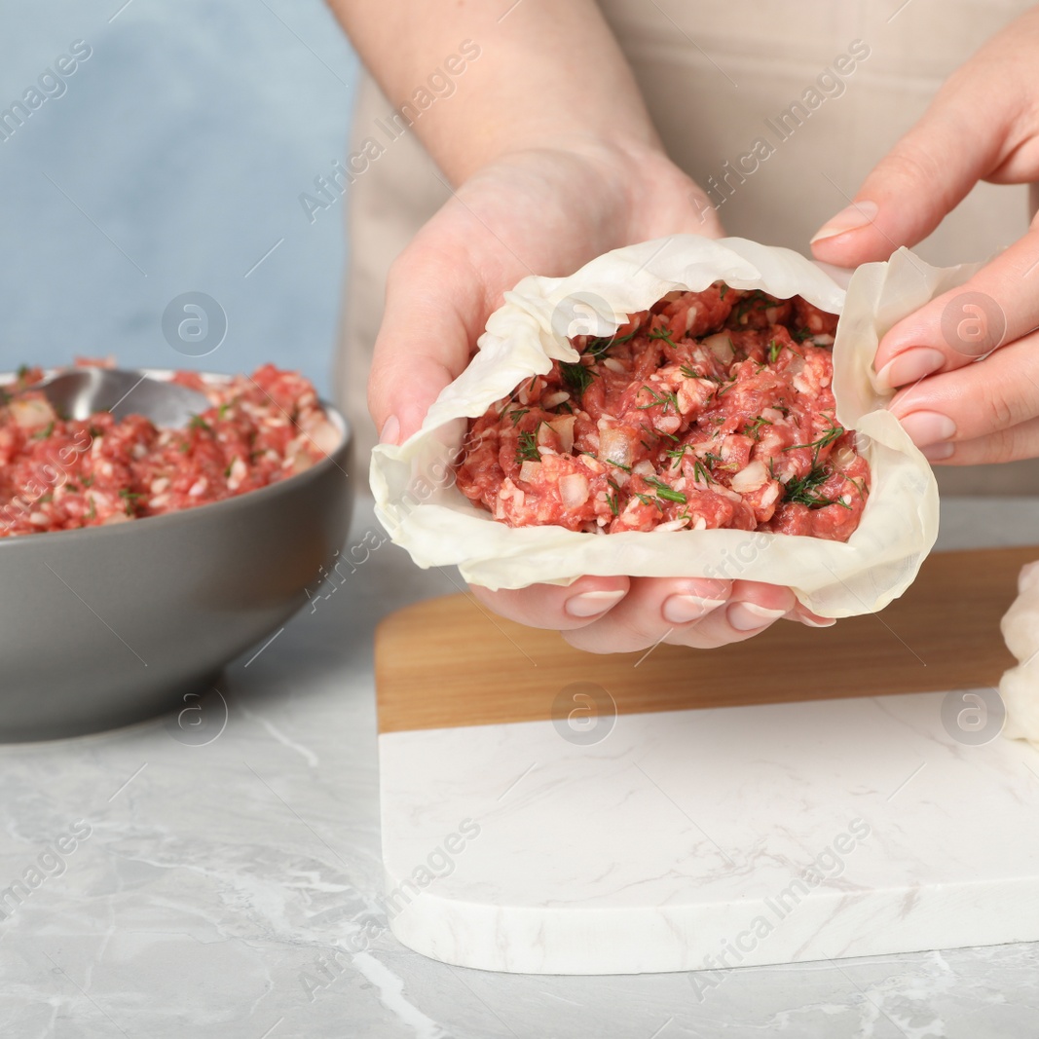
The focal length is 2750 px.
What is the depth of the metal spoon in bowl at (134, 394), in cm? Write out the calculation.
Edges: (37, 387), (210, 403)
Actual size ≈ 5.2 cm
Size in the image = √((210 − 37)² + (403 − 387)²) = 174 px
Distance = focal length × actual size / size in the image = 2750 × 5.2 / 174 = 82.2 cm
